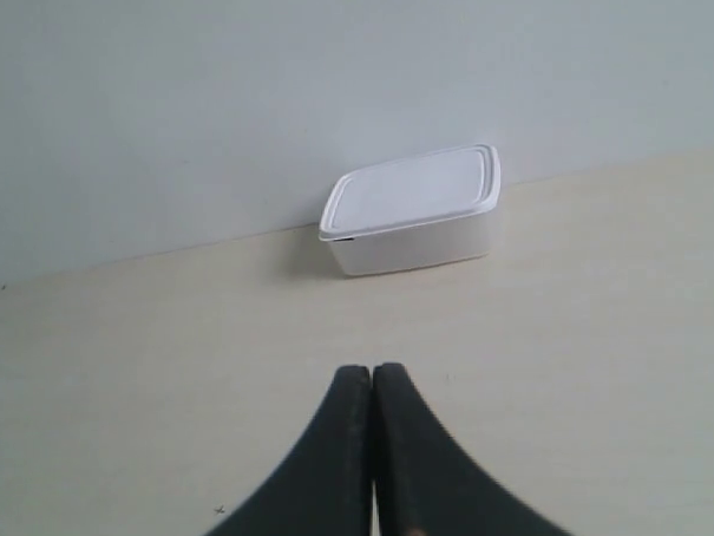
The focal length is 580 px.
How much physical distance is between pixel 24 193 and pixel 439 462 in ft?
2.898

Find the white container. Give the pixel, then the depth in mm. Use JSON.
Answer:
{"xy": [413, 211], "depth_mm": 572}

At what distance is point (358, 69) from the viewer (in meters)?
0.605

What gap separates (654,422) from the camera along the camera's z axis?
389 mm

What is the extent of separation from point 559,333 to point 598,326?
0.099 feet

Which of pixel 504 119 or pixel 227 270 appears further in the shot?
pixel 227 270

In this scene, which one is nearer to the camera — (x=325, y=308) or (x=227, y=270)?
(x=325, y=308)

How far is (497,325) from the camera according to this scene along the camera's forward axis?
506 mm

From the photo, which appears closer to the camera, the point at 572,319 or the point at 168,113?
the point at 572,319

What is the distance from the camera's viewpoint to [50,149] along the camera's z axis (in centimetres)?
75.5

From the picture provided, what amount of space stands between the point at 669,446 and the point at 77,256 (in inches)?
32.09

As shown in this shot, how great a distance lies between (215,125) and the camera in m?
0.685

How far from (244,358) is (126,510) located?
16.7 centimetres

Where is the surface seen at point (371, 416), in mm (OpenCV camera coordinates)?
(2, 25, 99)

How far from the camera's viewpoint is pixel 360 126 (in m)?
0.651

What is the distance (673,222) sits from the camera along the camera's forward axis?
0.529m

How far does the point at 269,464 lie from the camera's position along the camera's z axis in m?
0.476

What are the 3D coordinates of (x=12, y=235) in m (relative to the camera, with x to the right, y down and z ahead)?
(-0.514, -0.049, 0.880)
